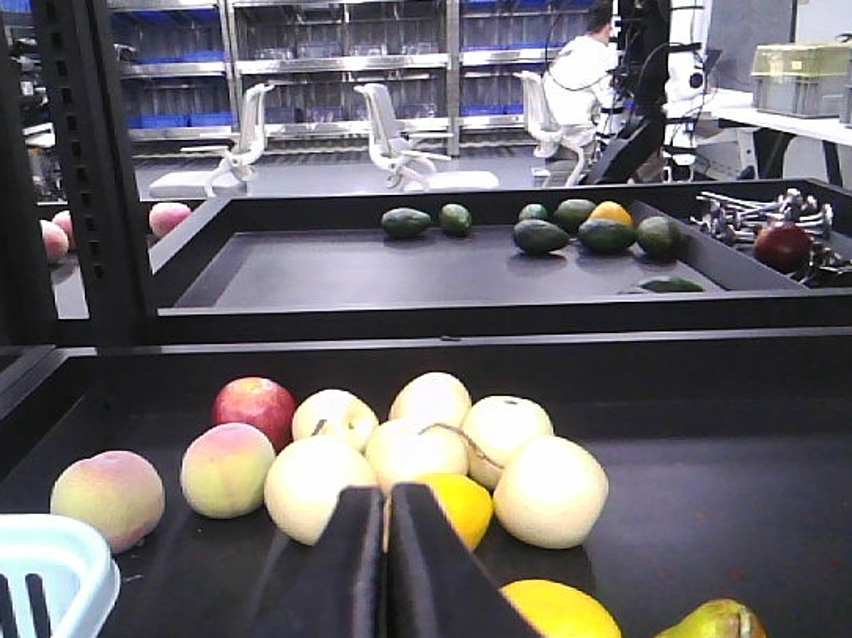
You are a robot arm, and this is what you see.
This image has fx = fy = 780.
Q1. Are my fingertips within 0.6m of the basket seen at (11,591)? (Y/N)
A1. Y

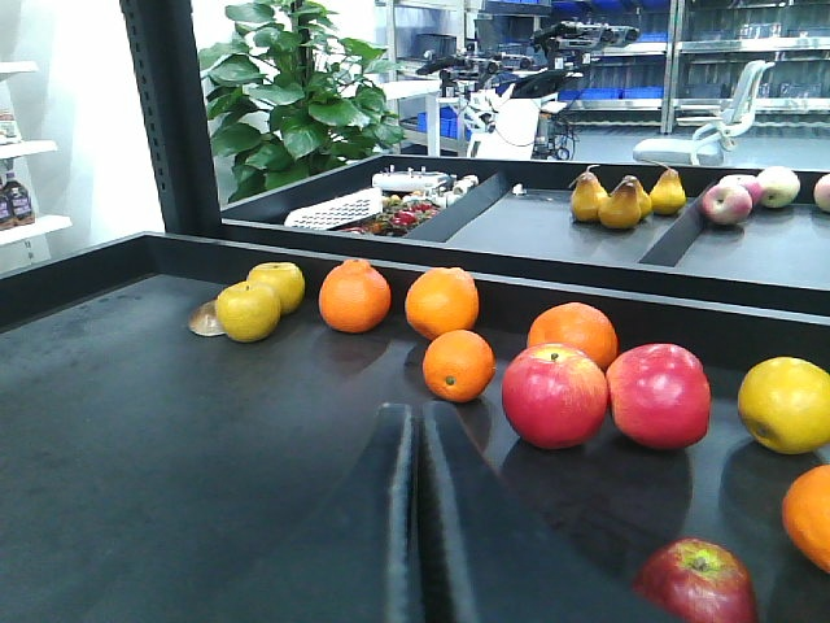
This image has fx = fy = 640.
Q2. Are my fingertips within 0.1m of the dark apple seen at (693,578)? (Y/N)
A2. N

